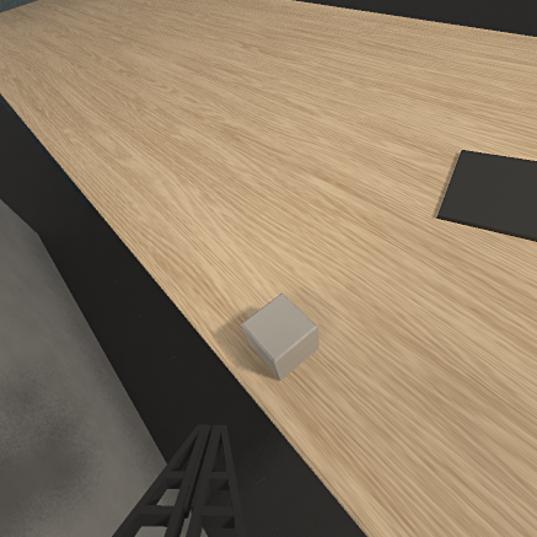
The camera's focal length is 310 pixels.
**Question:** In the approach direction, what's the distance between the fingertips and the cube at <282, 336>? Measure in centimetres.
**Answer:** 7.2 centimetres

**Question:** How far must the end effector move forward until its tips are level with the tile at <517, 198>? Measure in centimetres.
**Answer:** 17.8 centimetres

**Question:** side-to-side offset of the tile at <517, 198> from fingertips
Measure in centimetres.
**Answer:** right 21.1 centimetres

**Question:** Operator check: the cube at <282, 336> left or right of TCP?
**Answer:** right

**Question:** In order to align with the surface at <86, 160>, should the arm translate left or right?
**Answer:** left

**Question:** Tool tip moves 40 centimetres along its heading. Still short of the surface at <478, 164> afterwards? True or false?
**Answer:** false

